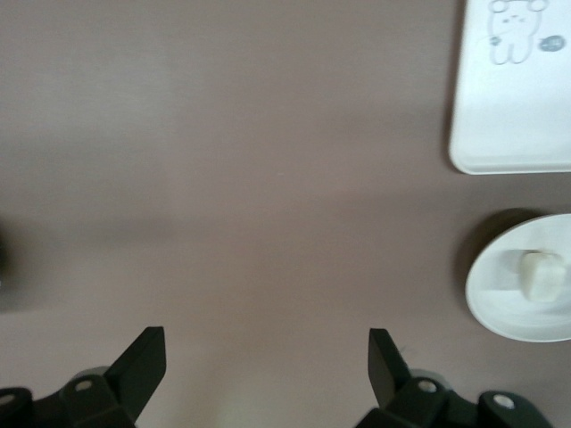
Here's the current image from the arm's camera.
**Do your fingertips sit left of the plate at (500, 284)? (Y/N)**
Y.

**Say right or left: which way should the bun move to be centred horizontally in this photo?**
Left.

**do the fingertips overshoot the bun when the gripper goes 540 millimeters forward? (Y/N)**
Y.

**Determine whether a 200 millimeters forward translation of the gripper moves the fingertips beyond the point level with the plate at (500, 284). (Y/N)**
N.

